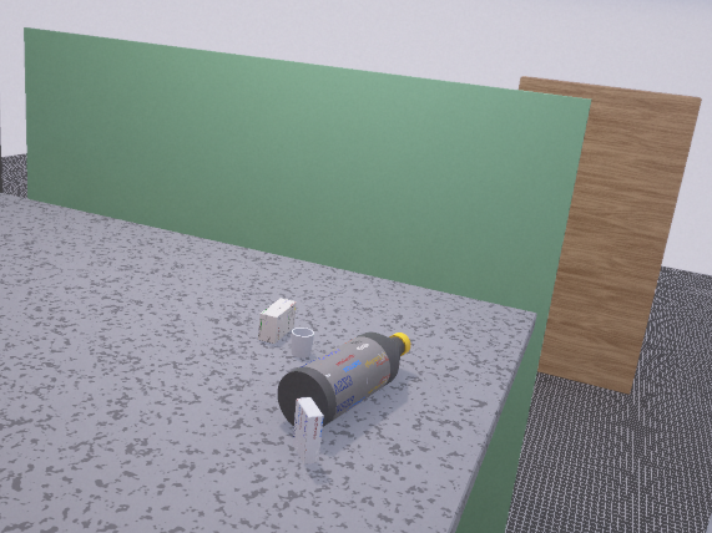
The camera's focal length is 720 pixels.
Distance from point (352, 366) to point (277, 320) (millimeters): 206
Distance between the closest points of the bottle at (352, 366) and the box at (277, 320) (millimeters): 125
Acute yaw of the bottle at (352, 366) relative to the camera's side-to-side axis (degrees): 57
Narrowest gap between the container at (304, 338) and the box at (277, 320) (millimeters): 28
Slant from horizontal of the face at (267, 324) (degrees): 90
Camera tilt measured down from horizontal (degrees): 18
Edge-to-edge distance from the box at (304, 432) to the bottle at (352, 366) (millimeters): 16
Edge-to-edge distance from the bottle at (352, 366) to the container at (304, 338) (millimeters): 66
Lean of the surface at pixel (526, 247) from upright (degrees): 0
